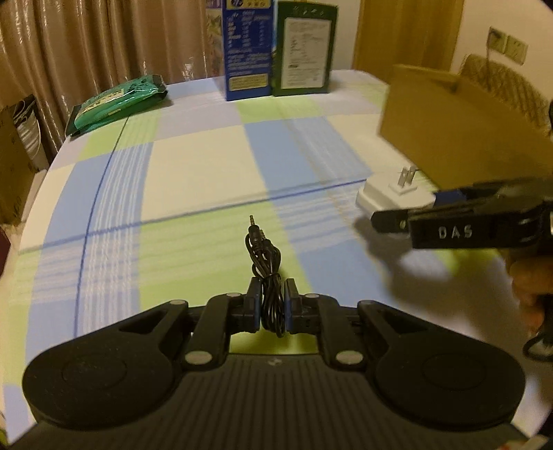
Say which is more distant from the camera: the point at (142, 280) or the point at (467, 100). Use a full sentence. Of the point at (142, 280) and the point at (467, 100), the one sitting further away is the point at (467, 100).
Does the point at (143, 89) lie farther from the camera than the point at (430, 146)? Yes
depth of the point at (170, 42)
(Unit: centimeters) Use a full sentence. As far as I can tell, the point at (170, 42) is 102.2 cm from the camera.
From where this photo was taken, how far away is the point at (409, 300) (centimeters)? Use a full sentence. The camera sees the point at (409, 300) at a depth of 20.3 cm.
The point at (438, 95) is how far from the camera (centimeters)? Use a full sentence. In this image, the depth of the point at (438, 95) is roughly 24.9 cm.
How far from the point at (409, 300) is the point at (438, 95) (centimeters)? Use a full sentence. A string stretched from the point at (438, 95) to the point at (409, 300) would measure 25.1 cm.
